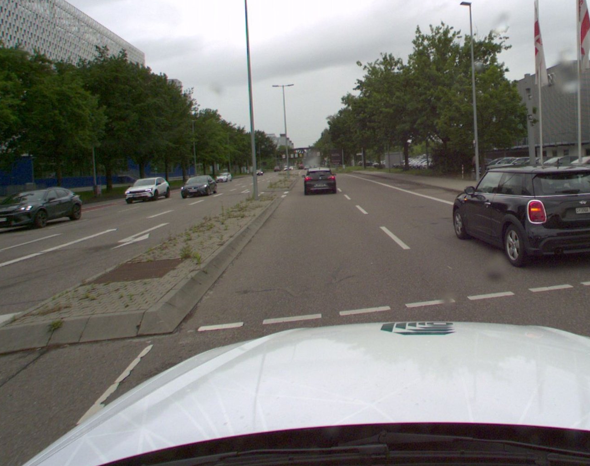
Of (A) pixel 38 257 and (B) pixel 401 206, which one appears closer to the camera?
(A) pixel 38 257

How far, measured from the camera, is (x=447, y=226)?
33.0 feet

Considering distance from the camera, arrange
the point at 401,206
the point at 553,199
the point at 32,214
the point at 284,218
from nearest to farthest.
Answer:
the point at 553,199
the point at 284,218
the point at 401,206
the point at 32,214

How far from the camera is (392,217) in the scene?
41.6 feet

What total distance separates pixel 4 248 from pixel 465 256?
1317 cm

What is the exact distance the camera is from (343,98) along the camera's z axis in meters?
47.3

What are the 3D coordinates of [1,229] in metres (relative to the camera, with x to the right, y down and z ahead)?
(-10.03, -0.36, 19.34)

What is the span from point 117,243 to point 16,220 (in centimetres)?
879

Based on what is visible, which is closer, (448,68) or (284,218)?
(284,218)

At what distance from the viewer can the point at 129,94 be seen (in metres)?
60.3

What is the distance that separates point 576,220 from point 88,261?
8.89 metres

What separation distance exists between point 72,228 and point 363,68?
2425cm

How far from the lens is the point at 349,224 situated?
38.3 feet

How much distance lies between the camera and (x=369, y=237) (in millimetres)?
9357

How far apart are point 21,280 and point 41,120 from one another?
30.2 metres

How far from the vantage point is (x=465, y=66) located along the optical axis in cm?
3035

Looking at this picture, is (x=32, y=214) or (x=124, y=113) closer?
(x=32, y=214)

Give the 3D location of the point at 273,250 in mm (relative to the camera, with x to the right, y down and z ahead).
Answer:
(-301, 305, 8867)

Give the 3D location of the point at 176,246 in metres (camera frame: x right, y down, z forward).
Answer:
(-2.04, 0.19, 9.26)

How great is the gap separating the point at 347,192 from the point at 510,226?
19.6m

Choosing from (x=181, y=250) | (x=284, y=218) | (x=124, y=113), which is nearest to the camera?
(x=181, y=250)

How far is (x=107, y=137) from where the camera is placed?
52.7m

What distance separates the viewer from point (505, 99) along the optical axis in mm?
22855
